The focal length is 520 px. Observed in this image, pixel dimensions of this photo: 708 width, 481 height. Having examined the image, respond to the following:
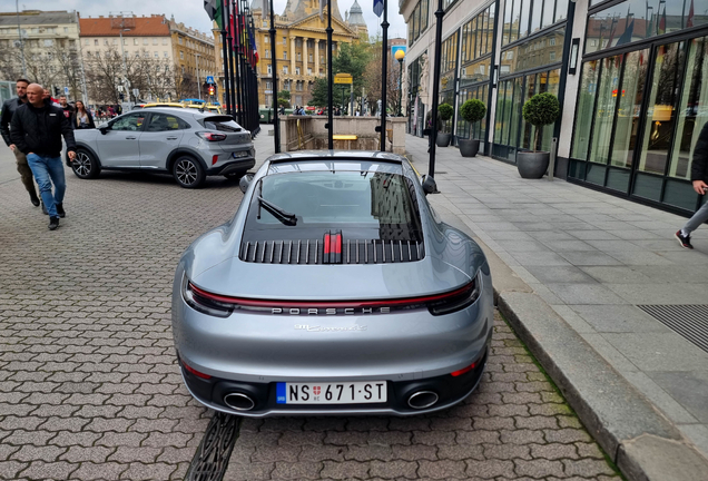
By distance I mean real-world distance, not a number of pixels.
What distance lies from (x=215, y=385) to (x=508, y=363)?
213 centimetres

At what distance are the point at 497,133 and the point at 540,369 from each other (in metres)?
17.2

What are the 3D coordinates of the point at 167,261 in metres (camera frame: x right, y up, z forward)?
(-2.23, -0.25, 6.16)

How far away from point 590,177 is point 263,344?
11569mm

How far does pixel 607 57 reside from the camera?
1155 centimetres

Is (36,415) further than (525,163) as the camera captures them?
No

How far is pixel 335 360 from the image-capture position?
240 cm

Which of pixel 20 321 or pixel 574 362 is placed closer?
pixel 574 362

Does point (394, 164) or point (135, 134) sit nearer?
point (394, 164)

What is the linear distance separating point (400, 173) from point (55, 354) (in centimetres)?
286

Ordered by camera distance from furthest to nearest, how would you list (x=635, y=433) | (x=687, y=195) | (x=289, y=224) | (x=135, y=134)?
(x=135, y=134), (x=687, y=195), (x=289, y=224), (x=635, y=433)

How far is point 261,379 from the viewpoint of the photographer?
2434 millimetres

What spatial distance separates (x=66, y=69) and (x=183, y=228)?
67.6m

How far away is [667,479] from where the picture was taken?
2246 millimetres

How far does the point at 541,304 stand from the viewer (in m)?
4.37

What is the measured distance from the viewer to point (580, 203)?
10062 millimetres

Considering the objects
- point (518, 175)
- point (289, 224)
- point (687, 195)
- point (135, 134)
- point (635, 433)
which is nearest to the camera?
point (635, 433)

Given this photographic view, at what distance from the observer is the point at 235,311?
249 centimetres

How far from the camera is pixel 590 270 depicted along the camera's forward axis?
5625 millimetres

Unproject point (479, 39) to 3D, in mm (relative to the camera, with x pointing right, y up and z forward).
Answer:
(5358, 8597, 22078)

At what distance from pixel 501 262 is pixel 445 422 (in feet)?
9.79

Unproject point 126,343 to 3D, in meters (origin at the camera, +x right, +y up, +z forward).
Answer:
(-1.76, -0.80, 3.99)

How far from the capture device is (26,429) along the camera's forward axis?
2.89 meters
